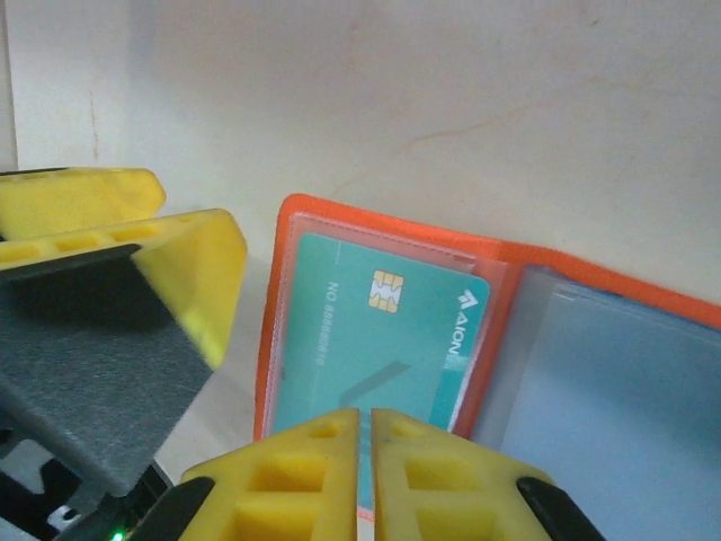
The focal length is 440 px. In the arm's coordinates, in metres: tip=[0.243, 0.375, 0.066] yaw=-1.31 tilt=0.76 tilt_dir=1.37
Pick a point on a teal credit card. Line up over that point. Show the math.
Teal credit card: pixel (384, 326)
Where the gripper would land: (454, 375)
Error right in the image ≈ -0.020 m
Error up in the image ≈ 0.011 m
Image right, in the arm's axes = (cos(yaw), sin(yaw)) = (cos(-1.31), sin(-1.31)) = (0.258, -0.966)
Image up, in the arm's axes = (-sin(yaw), cos(yaw)) = (0.966, 0.258)
Move = error right × image right + error up × image up = -0.020 × (0.258, -0.966) + 0.011 × (0.966, 0.258) = (0.005, 0.022) m
New position = tip + move = (0.243, 0.375) + (0.005, 0.022) = (0.248, 0.397) m
Distance to move = √(0.005² + 0.022²) = 0.023 m
Lined up before moving (within 0.02 m)? 0.023 ≥ 0.02, so no
